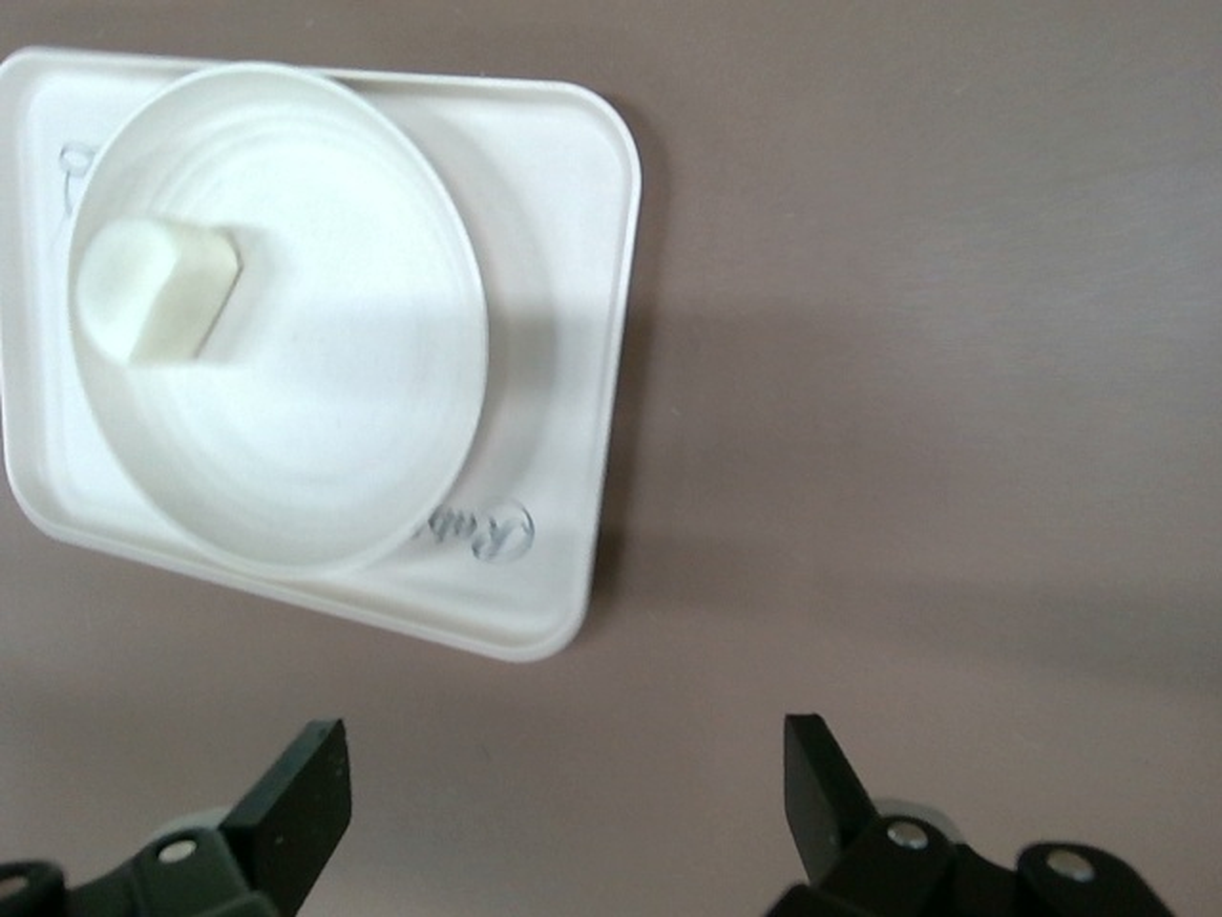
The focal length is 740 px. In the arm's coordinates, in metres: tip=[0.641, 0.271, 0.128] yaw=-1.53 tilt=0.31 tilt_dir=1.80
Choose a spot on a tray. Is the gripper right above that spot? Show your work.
Tray: at (571, 384)
Where the gripper would land: (687, 558)
Offset right in the picture ≈ -0.044 m
Offset up in the picture ≈ 0.067 m
Picture right, in the arm's axes = (cos(yaw), sin(yaw)) = (cos(-1.53), sin(-1.53)) = (0.041, -0.999)
Picture up, in the arm's axes = (-sin(yaw), cos(yaw)) = (0.999, 0.041)
Move = offset right × picture right + offset up × picture up = -0.044 × (0.041, -0.999) + 0.067 × (0.999, 0.041) = (0.065, 0.047) m
Target = tip + move = (0.641, 0.271) + (0.065, 0.047) = (0.706, 0.318) m
Distance to move = √(0.065² + 0.047²) = 0.080 m
Lined up (within 0.02 m)? 0.080 ≥ 0.02, so no
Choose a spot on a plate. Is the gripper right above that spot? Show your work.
Plate: at (325, 438)
Where the gripper would land: (687, 558)
Offset right in the picture ≈ -0.159 m
Offset up in the picture ≈ 0.044 m
Picture right, in the arm's axes = (cos(yaw), sin(yaw)) = (cos(-1.53), sin(-1.53)) = (0.041, -0.999)
Picture up, in the arm's axes = (-sin(yaw), cos(yaw)) = (0.999, 0.041)
Move = offset right × picture right + offset up × picture up = -0.159 × (0.041, -0.999) + 0.044 × (0.999, 0.041) = (0.037, 0.161) m
Target = tip + move = (0.641, 0.271) + (0.037, 0.161) = (0.678, 0.432) m
Distance to move = √(0.037² + 0.161²) = 0.165 m
Lined up (within 0.02 m)? 0.165 ≥ 0.02, so no
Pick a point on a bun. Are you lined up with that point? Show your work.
Bun: at (157, 287)
Where the gripper would land: (687, 558)
Offset right in the picture ≈ -0.208 m
Offset up in the picture ≈ 0.108 m
Picture right, in the arm's axes = (cos(yaw), sin(yaw)) = (cos(-1.53), sin(-1.53)) = (0.041, -0.999)
Picture up, in the arm's axes = (-sin(yaw), cos(yaw)) = (0.999, 0.041)
Move = offset right × picture right + offset up × picture up = -0.208 × (0.041, -0.999) + 0.108 × (0.999, 0.041) = (0.099, 0.212) m
Target = tip + move = (0.641, 0.271) + (0.099, 0.212) = (0.740, 0.483) m
Distance to move = √(0.099² + 0.212²) = 0.234 m
Lined up (within 0.02 m)? 0.234 ≥ 0.02, so no
